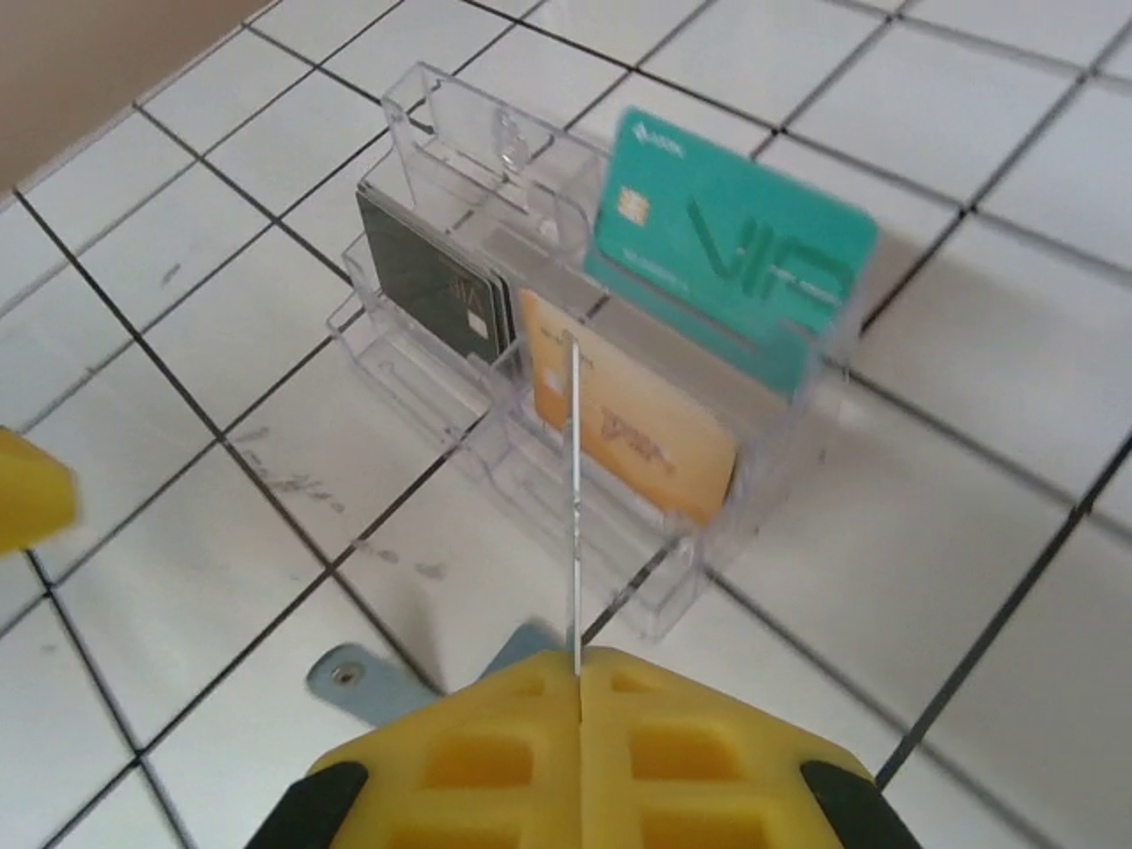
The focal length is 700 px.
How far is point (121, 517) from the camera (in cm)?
32.6
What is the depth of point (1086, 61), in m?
0.329
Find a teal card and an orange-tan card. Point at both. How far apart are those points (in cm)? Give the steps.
Teal card: at (701, 229), depth ~ 20.7 cm
Orange-tan card: at (646, 432), depth ~ 22.3 cm
Gap in the image plane ~ 6.2 cm
Depth gap = 22.3 - 20.7 = 1.6 cm
Total distance = sqrt(gap in the image plane**2 + depth gap**2) = sqrt(6.2**2 + 1.6**2) = 6.4 cm
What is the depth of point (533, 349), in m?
0.247
